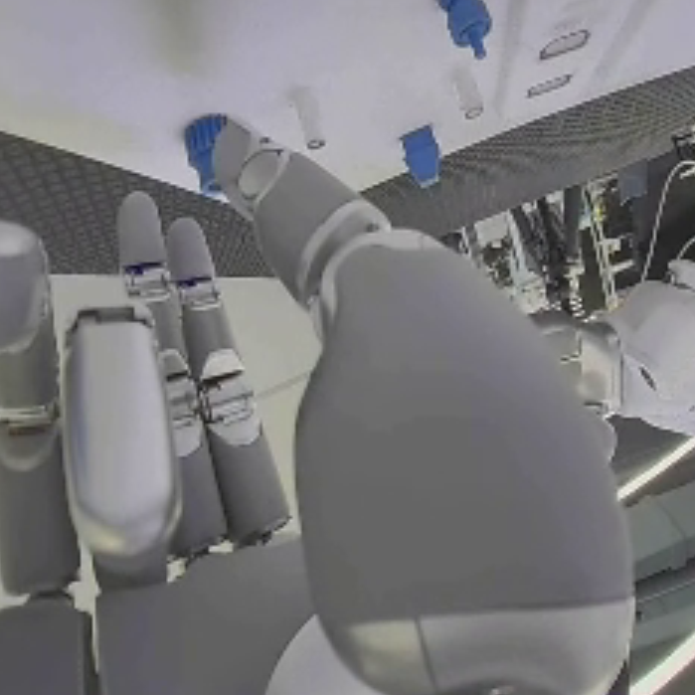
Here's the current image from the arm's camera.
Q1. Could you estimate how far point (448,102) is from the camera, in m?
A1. 0.199

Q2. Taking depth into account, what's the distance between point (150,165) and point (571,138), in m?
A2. 0.364

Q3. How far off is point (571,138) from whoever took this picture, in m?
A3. 0.335

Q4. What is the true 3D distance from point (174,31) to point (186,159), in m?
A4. 0.078

